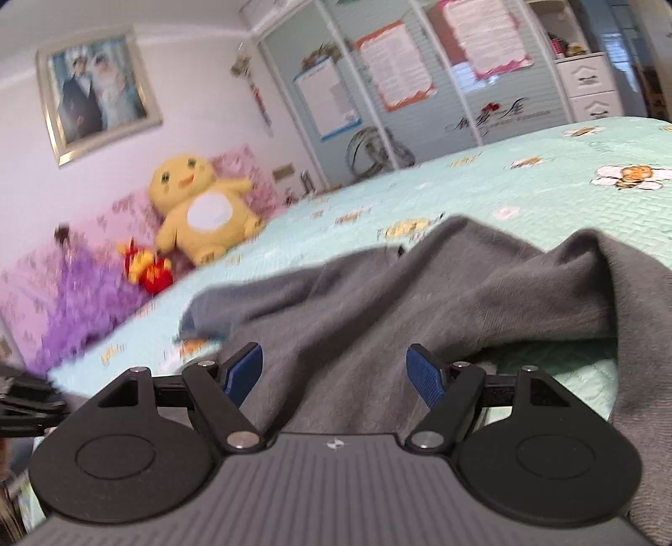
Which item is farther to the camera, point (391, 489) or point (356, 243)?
point (356, 243)

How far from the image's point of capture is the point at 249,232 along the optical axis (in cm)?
143.0

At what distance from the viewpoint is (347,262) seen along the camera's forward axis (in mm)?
483

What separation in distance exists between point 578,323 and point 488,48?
81.70 inches

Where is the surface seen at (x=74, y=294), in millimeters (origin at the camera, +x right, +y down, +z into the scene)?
(-1120, 82, 986)

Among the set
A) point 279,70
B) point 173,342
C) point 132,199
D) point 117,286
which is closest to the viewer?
point 173,342

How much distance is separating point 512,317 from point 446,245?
17.7cm

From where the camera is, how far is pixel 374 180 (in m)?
1.377

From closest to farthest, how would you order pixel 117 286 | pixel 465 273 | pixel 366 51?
pixel 465 273
pixel 117 286
pixel 366 51

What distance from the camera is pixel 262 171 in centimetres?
192.1

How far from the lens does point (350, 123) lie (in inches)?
88.55

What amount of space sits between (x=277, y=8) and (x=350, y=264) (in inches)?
105.62

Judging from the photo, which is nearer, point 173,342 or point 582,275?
point 582,275

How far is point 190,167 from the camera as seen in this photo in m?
1.336

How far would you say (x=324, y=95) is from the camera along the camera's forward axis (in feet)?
7.273

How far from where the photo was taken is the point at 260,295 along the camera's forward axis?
47.4 cm

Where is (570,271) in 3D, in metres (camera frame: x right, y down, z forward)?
(0.148, -0.002, 0.159)

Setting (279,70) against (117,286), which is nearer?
(117,286)

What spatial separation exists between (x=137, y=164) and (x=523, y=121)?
235.0cm

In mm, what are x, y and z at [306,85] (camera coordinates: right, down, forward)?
(-257, -1554, 2241)

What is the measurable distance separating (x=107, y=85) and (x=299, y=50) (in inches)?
60.16

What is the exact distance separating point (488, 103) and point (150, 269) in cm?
212.8

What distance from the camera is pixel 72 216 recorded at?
1147 mm
